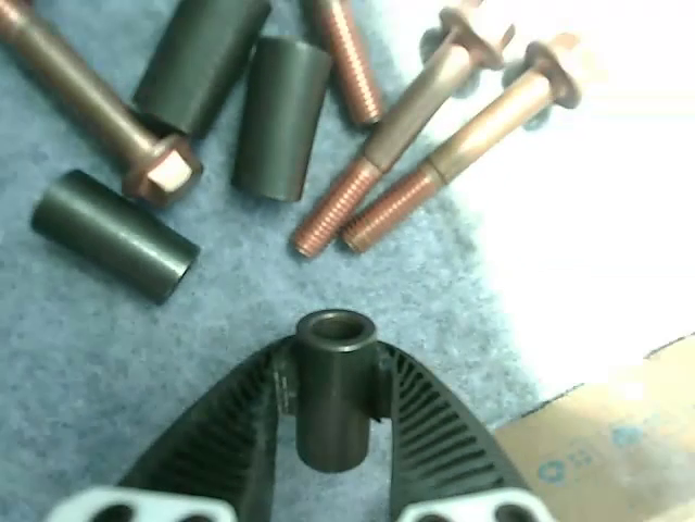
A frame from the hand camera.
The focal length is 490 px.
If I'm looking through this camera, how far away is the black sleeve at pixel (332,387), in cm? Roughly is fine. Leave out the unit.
11
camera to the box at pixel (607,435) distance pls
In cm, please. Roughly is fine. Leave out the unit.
13
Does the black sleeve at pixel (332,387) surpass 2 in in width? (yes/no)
no
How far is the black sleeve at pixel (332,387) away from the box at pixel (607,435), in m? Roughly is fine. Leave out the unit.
0.08
